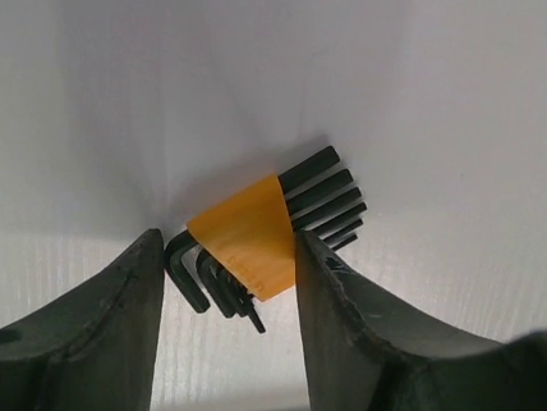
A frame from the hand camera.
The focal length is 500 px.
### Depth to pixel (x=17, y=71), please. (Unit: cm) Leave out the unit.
12.3

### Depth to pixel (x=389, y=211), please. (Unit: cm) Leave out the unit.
15.6

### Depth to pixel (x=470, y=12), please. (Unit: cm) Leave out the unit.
13.4

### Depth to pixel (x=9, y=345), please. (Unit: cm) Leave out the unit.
6.7

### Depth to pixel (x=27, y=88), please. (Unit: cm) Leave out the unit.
12.5

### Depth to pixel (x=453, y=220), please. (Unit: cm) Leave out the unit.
16.0

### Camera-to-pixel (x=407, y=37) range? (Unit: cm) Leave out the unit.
13.4

